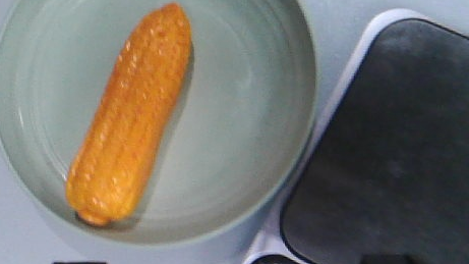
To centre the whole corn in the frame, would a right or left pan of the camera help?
left
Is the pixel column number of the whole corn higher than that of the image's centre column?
no
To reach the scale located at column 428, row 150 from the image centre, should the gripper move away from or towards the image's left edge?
away from
